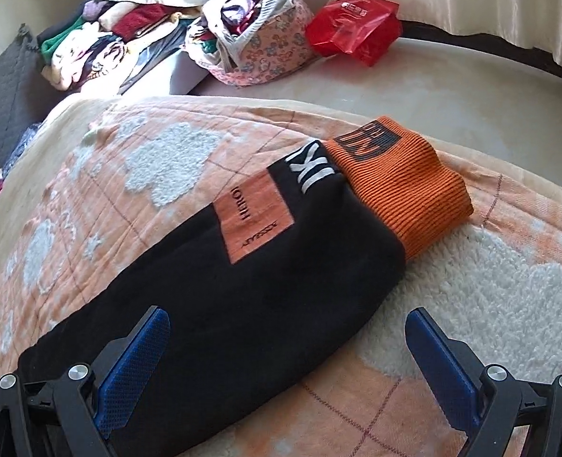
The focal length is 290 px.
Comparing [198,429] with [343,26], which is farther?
[343,26]

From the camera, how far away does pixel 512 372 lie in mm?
80

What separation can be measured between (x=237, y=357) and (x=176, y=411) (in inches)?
1.74

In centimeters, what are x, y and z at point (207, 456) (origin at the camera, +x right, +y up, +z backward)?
(-3.6, -10.9, -10.4)

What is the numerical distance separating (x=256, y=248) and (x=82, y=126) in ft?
2.054

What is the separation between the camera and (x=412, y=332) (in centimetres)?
9.7

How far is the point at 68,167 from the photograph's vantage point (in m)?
0.403

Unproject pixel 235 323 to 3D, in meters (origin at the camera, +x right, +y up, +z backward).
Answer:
(-0.021, -0.044, -0.129)

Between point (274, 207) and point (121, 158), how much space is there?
241 millimetres

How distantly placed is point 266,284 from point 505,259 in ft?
0.371

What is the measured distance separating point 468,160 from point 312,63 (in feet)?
4.125

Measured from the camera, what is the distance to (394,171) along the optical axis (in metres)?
0.124

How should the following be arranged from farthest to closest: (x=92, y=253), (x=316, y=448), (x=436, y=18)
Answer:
(x=436, y=18)
(x=92, y=253)
(x=316, y=448)

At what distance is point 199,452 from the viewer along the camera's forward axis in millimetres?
106

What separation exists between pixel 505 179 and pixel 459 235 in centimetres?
4.7

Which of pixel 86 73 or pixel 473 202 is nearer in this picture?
pixel 473 202

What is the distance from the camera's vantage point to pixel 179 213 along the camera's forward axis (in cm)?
19.3

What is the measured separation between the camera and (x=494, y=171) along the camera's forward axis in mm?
124

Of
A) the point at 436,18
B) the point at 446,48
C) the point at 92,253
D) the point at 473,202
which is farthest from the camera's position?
the point at 446,48

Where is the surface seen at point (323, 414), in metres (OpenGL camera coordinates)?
(0.017, -0.077, -0.103)

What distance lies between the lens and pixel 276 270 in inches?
5.26

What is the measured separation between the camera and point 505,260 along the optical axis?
103 mm

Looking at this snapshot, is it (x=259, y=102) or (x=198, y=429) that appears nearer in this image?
(x=198, y=429)
